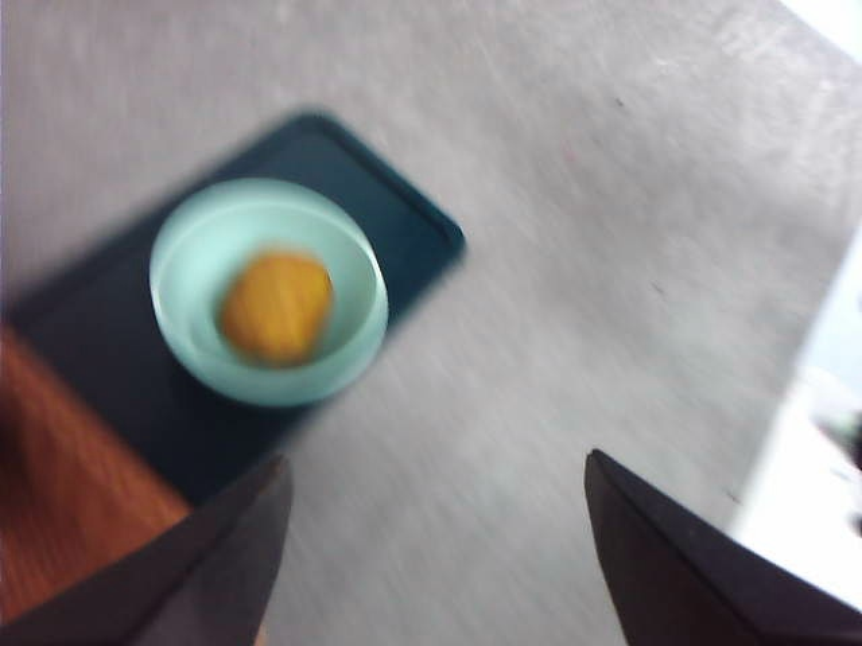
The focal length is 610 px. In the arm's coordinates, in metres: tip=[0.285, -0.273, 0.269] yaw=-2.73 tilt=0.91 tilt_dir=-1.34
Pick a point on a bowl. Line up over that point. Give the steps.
Bowl: pixel (240, 218)
Spot straight below the gripper: (342, 605)
Error right in the picture: about -0.082 m
Error up in the picture: about 0.205 m
Picture right, in the arm's axes = (cos(yaw), sin(yaw)) = (cos(-2.73), sin(-2.73)) = (-0.916, -0.400)
Picture up, in the arm's axes = (-sin(yaw), cos(yaw)) = (0.400, -0.916)
Move = error right * picture right + error up * picture up = -0.082 * (-0.916, -0.400) + 0.205 * (0.400, -0.916) = (0.157, -0.155) m
Target = tip + move = (0.285, -0.273) + (0.157, -0.155) = (0.442, -0.428) m
Distance to move = sqrt(0.157^2 + (-0.155)^2) = 0.221 m
Lined up already (within 0.02 m)? 0.221 >= 0.02, so no
